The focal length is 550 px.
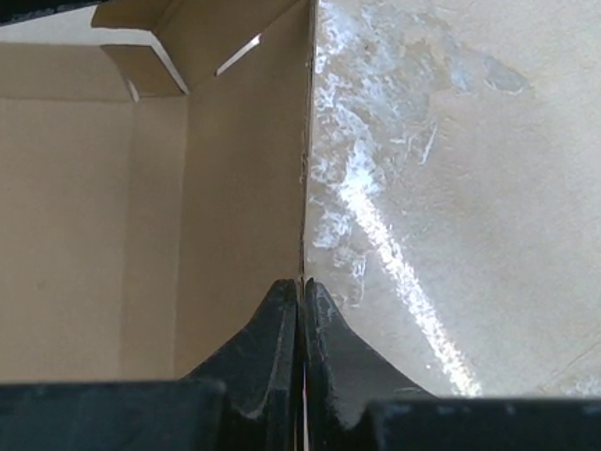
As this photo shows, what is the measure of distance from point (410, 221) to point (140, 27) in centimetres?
15.9

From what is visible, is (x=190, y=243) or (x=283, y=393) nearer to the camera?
(x=283, y=393)

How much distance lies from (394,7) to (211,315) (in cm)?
18.0

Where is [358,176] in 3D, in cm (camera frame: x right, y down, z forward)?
(3.0, -2.5, 27.7)

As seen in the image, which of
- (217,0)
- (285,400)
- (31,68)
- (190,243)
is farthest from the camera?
(31,68)

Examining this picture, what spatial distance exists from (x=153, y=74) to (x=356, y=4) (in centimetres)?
10.9

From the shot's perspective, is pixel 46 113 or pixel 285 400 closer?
pixel 285 400

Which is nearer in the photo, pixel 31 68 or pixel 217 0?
pixel 217 0

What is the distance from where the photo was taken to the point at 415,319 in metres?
0.27

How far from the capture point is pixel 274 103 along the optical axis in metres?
0.17

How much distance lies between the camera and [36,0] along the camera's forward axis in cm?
13.0

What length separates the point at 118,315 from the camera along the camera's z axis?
0.28 meters

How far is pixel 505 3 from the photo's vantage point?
0.28 m

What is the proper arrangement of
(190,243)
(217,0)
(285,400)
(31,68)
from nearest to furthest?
(285,400)
(217,0)
(190,243)
(31,68)

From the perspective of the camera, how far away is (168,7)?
0.23m

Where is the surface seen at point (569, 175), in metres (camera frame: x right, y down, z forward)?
(0.137, -0.025, 0.275)

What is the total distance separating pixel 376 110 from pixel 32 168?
0.18m

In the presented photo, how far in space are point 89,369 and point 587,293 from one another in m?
0.26

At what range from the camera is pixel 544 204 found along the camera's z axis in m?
0.28

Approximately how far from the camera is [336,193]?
27.7cm

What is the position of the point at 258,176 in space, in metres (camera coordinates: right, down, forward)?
(-0.014, -0.016, 0.180)

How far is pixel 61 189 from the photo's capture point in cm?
27.9
